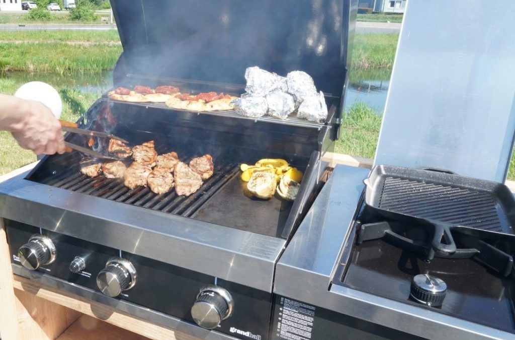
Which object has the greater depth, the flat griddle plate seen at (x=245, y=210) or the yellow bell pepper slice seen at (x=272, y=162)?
The yellow bell pepper slice
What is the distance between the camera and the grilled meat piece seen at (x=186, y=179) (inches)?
52.3 inches
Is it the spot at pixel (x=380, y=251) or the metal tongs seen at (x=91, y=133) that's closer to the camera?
The spot at pixel (x=380, y=251)
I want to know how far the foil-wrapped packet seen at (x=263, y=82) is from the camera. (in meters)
1.435 meters
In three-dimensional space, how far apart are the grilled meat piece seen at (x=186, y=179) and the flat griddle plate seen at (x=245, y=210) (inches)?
7.8 inches
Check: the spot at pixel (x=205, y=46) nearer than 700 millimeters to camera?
No
